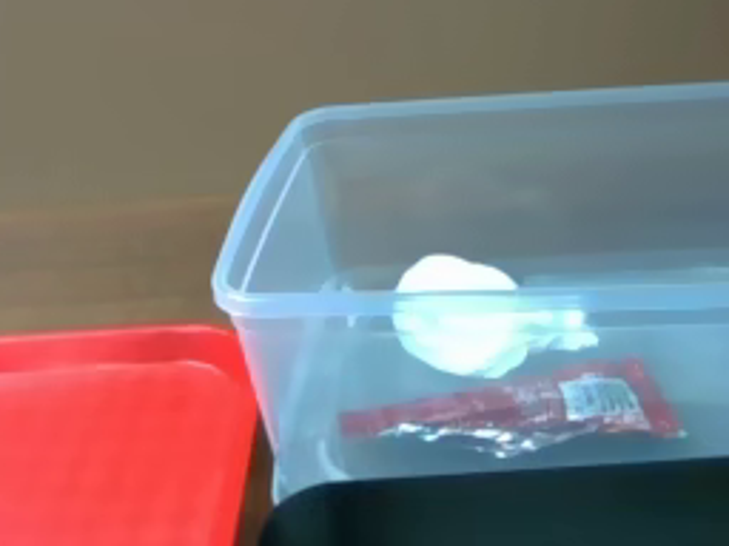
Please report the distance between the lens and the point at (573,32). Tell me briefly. Close to 58.1 cm.
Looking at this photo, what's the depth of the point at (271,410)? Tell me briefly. Somewhere near 33.7 cm.
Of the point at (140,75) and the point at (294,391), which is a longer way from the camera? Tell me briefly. The point at (140,75), I'd say.
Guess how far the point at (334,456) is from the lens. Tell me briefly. The point at (334,456) sits about 34.3 cm away.
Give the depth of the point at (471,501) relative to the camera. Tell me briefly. Depth: 31.6 cm.
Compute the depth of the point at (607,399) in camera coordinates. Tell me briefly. 30.7 cm, roughly.
